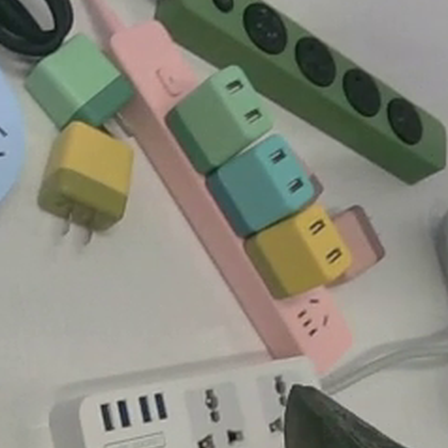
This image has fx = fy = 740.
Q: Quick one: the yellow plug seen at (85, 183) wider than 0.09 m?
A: no
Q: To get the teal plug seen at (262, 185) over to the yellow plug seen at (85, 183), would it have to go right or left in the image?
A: left
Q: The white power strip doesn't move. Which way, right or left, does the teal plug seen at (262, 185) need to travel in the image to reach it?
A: left
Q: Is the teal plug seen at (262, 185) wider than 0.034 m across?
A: yes
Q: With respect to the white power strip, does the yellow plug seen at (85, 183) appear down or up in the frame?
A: up
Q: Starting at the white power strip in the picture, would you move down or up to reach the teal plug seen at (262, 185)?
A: up
